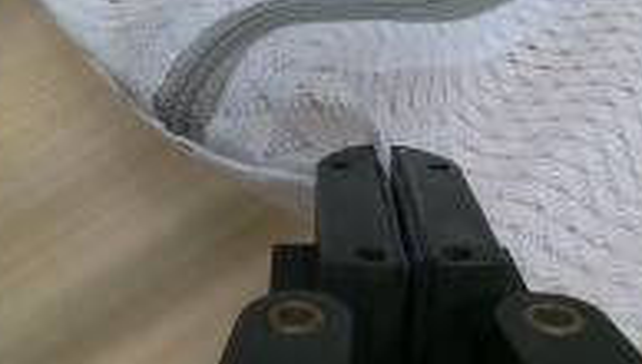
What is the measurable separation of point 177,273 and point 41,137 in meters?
0.042

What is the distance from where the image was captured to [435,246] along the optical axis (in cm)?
8.6

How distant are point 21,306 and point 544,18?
0.425 ft

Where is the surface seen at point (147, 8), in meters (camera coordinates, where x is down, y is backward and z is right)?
(-0.035, -0.145, -0.035)

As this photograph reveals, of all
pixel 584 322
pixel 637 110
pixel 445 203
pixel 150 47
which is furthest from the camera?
pixel 637 110

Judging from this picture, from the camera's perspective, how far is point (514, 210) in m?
0.150

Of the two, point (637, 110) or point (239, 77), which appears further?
point (637, 110)

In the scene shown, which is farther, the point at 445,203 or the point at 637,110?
the point at 637,110

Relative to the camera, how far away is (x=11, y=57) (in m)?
0.160

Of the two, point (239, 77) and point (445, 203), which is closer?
point (445, 203)

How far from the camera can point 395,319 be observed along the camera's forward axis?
83mm

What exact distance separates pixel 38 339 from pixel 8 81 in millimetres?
57

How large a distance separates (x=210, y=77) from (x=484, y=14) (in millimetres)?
65

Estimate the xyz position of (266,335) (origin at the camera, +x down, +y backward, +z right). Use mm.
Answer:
(16, -72, -5)

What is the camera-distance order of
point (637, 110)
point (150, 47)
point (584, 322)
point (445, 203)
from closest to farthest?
point (584, 322), point (445, 203), point (150, 47), point (637, 110)

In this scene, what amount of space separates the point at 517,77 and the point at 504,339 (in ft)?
0.329

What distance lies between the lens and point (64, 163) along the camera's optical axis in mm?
154

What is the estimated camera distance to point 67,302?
0.145m

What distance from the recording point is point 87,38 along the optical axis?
14.2 cm

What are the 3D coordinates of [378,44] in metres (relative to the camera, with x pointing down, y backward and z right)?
(-0.028, -0.150, 0.012)

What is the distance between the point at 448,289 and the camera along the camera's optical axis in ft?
0.270

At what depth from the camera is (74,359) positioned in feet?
0.464

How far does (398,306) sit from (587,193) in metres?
0.086
